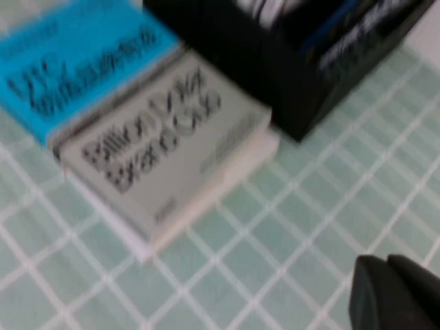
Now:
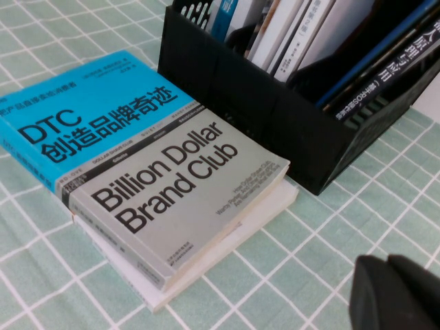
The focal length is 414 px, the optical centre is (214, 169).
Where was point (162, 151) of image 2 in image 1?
[147, 102]
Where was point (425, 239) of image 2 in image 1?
[397, 185]
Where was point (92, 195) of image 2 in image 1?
[82, 150]
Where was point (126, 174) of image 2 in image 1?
[115, 129]
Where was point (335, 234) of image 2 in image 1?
[313, 181]
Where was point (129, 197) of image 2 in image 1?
[118, 151]
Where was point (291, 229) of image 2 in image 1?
[271, 177]
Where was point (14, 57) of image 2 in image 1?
out of view
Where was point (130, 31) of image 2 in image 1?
out of view
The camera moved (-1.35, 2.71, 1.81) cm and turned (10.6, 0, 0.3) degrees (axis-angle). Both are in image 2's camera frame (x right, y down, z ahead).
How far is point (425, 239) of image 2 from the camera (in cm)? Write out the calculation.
In image 1: (397, 185)
Lens distortion: small
With the camera's turn undone = (397, 185) rotated by (-10.6, 0, -0.3) degrees = (402, 262)
Disparity in x = 402 - 425 = -23 px
Pixels from centre = 402 - 214 = 188 px
Depth = (focal length * move right - pixels from centre * move ahead) / disparity = (414 * (-1.35) - 188 * 1.81) / (-23) = (-558.9 - 340.28) / (-23) = -899.18 / (-23) = 39.1 cm
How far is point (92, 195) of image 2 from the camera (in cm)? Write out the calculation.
In image 1: (82, 150)
Lens distortion: small
With the camera's turn undone = (82, 150) rotated by (-10.6, 0, -0.3) degrees = (81, 228)
Disparity in y = 228 - 195 = 33 px
Pixels from centre = 228 - 169 = 59 px
Depth = (focal length * move down - pixels from centre * move ahead) / disparity = (414 * 2.71 - 59 * 1.81) / 33 = (1121.94 - 106.79) / 33 = 1015.15 / 33 = 30.8 cm
